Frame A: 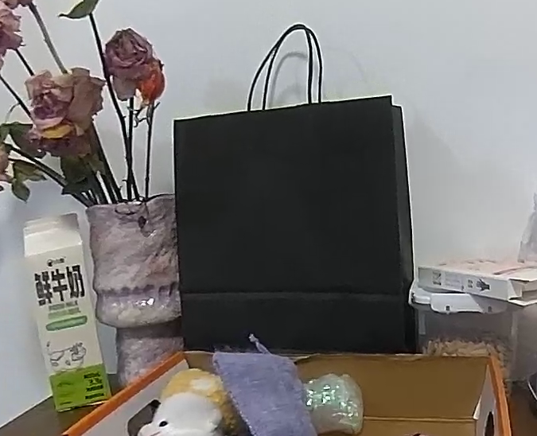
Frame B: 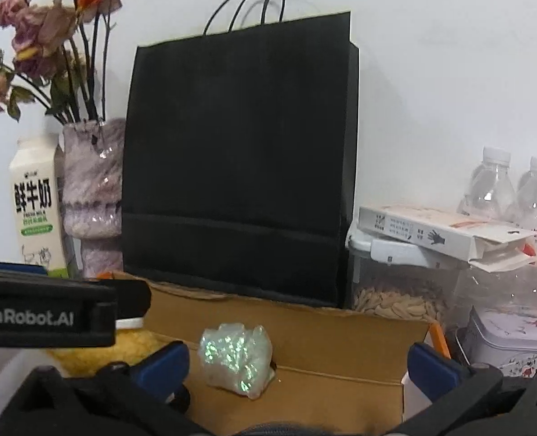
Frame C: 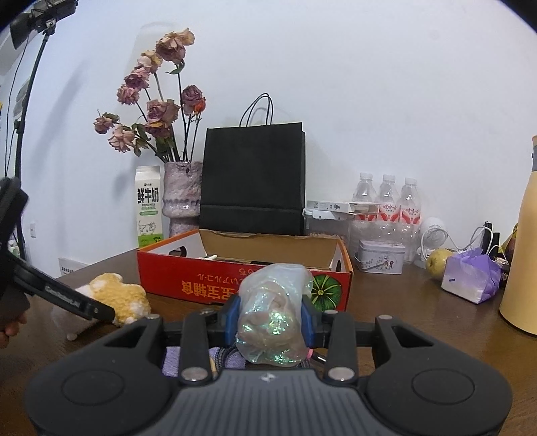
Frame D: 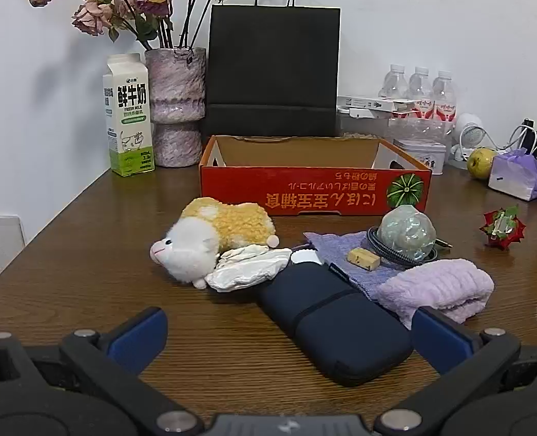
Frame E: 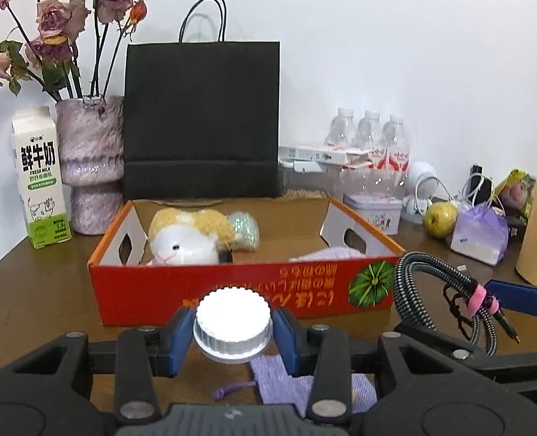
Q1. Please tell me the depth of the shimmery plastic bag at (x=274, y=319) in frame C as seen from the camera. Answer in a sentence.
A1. It's 11.9 cm away.

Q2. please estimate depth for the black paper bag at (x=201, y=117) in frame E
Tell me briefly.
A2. Approximately 49.7 cm.

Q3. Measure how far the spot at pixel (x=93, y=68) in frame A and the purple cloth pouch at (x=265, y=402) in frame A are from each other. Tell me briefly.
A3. Somewhere around 57.7 cm.

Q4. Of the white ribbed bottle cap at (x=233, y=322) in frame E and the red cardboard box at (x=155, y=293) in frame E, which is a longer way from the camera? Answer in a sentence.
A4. That's the red cardboard box.

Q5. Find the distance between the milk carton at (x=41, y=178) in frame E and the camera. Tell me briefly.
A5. 42.7 cm from the camera.

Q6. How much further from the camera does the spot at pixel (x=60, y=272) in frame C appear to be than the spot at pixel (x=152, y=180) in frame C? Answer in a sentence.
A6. Depth difference is 39.3 cm.

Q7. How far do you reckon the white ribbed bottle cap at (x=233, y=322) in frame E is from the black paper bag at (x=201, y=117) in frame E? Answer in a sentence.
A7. My estimate is 42.2 cm.

